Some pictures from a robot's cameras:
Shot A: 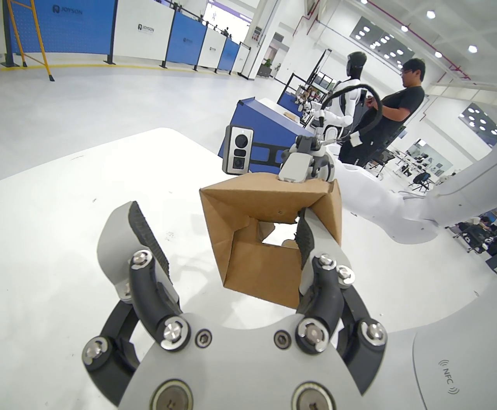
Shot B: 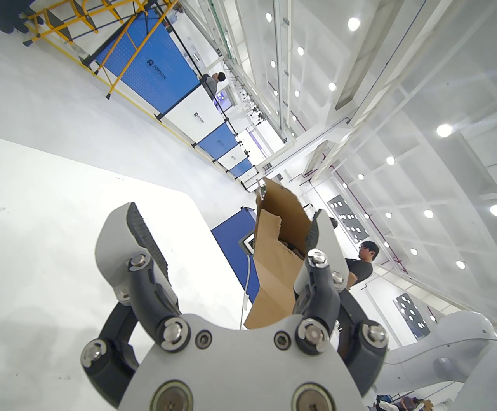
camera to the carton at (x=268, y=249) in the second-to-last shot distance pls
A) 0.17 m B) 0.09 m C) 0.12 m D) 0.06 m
A) 0.17 m
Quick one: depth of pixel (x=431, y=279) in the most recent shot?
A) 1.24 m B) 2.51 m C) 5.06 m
C) 5.06 m
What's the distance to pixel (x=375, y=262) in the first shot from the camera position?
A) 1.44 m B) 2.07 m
B) 2.07 m
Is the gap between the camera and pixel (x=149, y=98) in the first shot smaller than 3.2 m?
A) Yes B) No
A) Yes
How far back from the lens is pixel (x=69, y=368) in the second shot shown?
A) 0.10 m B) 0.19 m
B) 0.19 m
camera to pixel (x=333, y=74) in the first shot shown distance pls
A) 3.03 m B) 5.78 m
B) 5.78 m
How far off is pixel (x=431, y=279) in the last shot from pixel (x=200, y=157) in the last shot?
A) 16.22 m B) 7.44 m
B) 7.44 m
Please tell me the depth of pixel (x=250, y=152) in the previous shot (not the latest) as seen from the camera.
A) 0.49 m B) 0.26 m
B) 0.26 m
